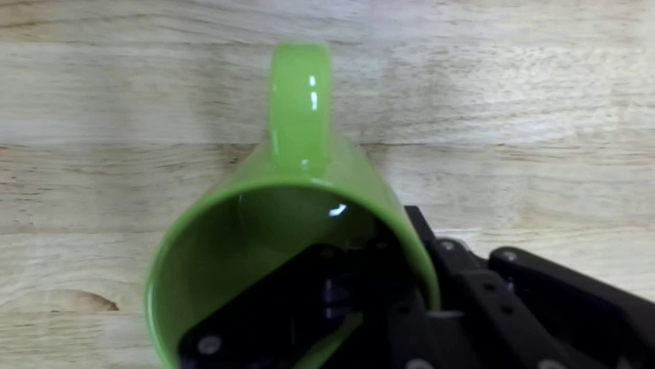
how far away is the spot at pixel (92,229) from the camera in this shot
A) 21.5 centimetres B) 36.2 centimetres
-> A) 21.5 centimetres
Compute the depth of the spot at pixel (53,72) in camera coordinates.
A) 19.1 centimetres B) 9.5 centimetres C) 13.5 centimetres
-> A) 19.1 centimetres
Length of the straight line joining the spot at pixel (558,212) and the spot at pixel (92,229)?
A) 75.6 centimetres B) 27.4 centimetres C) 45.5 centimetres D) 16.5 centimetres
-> B) 27.4 centimetres
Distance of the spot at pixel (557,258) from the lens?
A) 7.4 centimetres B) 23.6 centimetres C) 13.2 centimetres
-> B) 23.6 centimetres
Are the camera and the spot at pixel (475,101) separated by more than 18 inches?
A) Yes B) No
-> B) No
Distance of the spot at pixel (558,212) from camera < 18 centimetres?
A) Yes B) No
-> B) No
